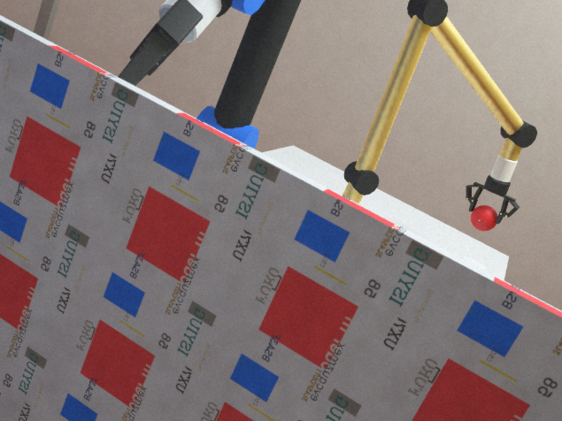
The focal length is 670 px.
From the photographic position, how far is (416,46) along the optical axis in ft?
4.768

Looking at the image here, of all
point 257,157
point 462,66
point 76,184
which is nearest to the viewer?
point 257,157

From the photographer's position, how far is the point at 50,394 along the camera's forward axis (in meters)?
0.851

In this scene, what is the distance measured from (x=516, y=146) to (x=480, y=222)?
0.723 ft

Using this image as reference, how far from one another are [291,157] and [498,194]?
2.392ft

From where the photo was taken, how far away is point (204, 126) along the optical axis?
71.2 centimetres

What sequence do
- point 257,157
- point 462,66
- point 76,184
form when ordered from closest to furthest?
point 257,157, point 76,184, point 462,66

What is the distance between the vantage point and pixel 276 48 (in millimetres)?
1381

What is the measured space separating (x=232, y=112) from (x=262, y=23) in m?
0.194

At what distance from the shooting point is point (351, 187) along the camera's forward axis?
5.177 feet

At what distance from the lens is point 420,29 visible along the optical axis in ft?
4.725

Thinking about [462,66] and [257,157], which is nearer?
[257,157]

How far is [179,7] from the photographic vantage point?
36.16 inches

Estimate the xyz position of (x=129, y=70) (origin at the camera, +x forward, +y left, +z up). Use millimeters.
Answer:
(894, 204, 189)

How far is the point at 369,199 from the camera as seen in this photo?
2144 mm

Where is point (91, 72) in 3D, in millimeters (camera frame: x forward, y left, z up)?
(747, 214, 155)

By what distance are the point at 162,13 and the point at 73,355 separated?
1.662ft

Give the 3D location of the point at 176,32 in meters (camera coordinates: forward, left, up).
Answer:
(0.911, 0.143, 0.245)

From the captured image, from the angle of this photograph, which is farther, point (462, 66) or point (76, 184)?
point (462, 66)

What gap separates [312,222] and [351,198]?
912mm

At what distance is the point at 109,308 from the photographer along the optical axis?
2.603 feet

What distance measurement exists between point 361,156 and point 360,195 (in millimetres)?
94
